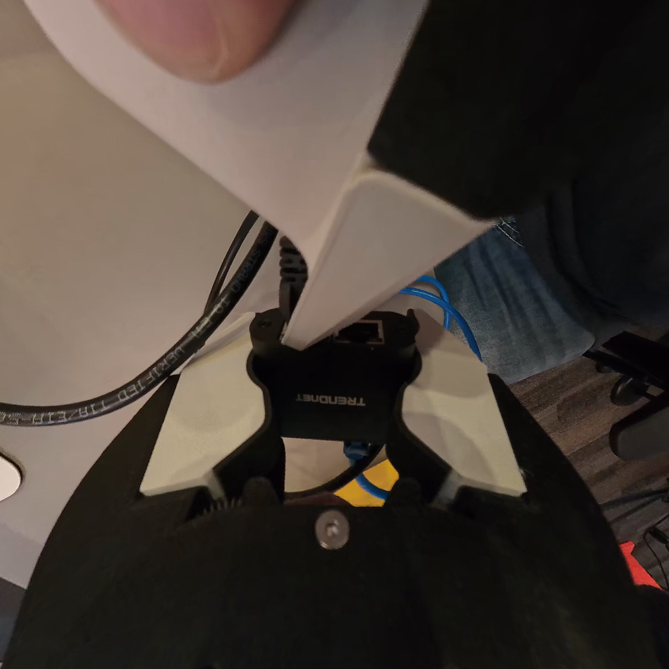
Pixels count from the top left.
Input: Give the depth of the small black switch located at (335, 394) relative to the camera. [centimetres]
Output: I'd estimate 9.7 cm.
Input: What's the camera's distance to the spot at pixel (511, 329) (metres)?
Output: It's 0.351 m away.
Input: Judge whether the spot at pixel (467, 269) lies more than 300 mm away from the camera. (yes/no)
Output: yes
